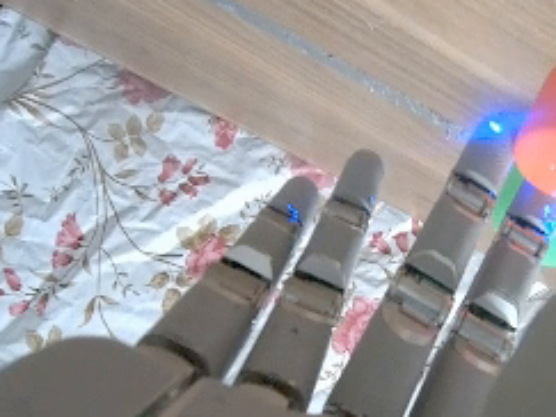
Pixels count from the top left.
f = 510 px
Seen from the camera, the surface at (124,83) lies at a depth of 651 millimeters.
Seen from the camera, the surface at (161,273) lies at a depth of 609 millimeters.
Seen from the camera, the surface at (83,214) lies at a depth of 627 millimeters.
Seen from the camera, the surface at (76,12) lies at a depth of 541 millimeters.
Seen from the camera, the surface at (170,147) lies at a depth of 632 millimeters.
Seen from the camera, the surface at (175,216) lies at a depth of 618 millimeters.
